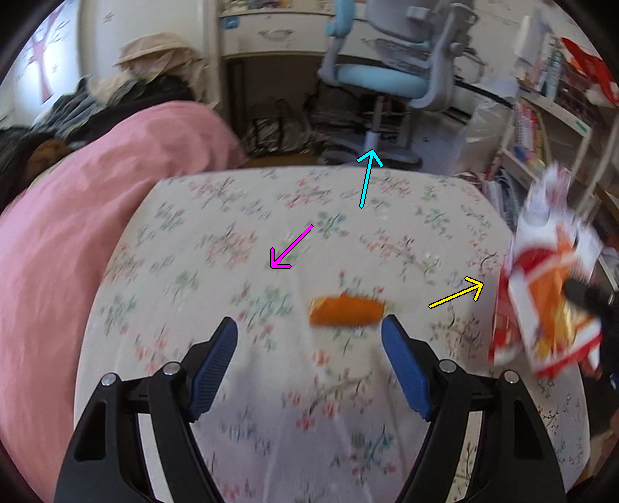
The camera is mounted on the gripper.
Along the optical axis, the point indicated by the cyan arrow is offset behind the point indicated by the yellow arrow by sixty-seven centimetres.
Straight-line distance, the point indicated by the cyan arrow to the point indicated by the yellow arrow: eighty-two centimetres.
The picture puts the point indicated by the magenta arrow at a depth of twenty centimetres.
